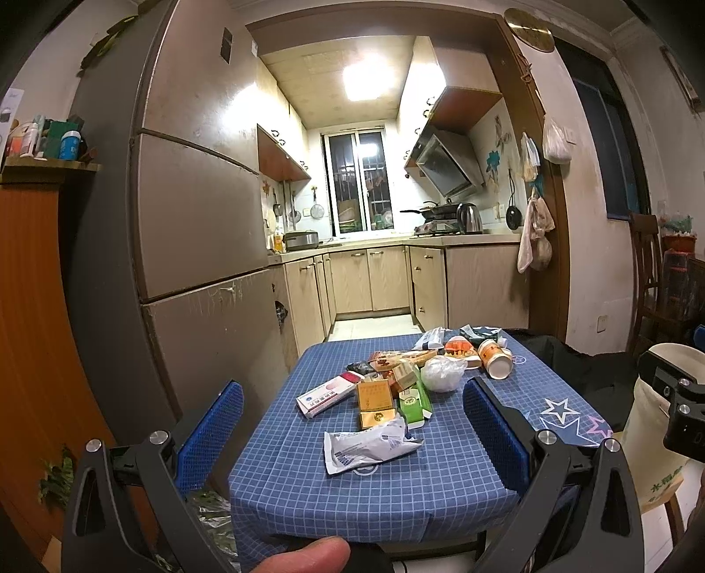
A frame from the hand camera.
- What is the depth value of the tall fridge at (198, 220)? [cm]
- 53.8 cm
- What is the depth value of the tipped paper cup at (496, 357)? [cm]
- 46.2 cm
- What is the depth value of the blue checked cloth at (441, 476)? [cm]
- 27.1 cm
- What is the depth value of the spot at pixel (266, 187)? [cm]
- 251.1 cm
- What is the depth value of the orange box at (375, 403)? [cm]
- 40.6 cm
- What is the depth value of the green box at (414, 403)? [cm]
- 41.2 cm
